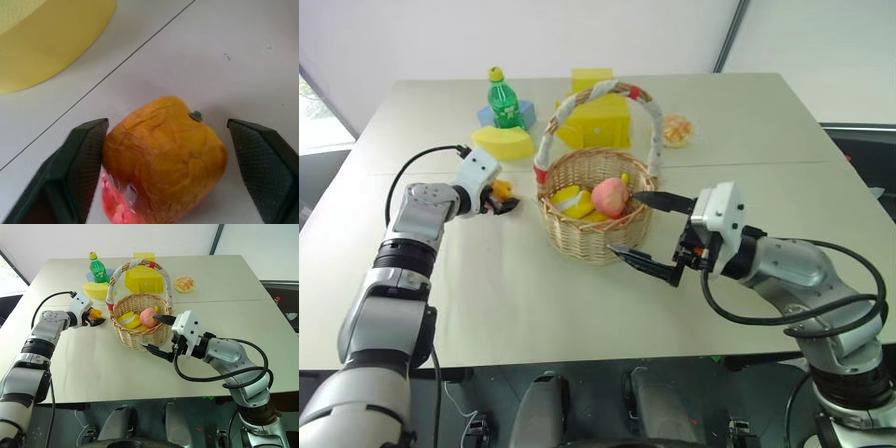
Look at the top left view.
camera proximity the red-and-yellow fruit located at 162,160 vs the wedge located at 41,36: The red-and-yellow fruit
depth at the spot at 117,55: 15 cm
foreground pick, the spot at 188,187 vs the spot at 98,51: The spot at 188,187
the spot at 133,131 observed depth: 8 cm
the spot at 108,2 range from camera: 16 cm
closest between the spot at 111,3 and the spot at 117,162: The spot at 117,162
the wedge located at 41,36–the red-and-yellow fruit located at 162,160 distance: 13 cm
